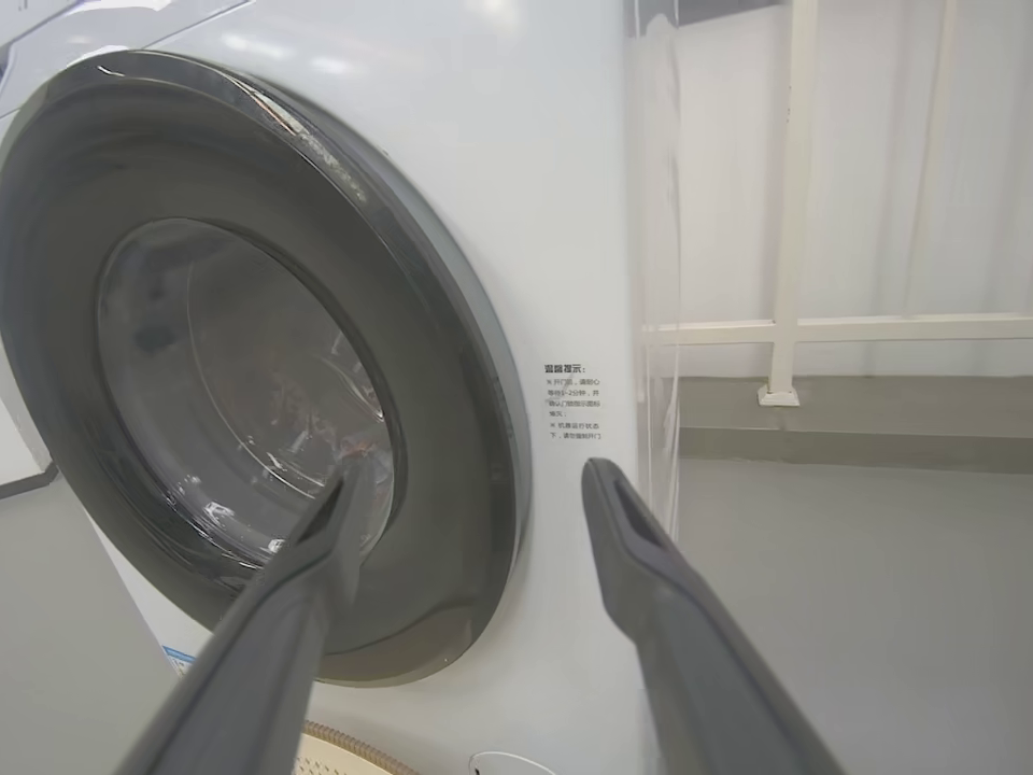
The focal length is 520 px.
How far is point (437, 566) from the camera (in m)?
0.33
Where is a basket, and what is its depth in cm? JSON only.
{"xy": [343, 744], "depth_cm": 46.6}
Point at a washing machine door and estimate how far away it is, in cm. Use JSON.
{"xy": [464, 452], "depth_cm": 28.9}
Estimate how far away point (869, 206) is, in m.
0.83
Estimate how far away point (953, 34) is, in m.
0.70
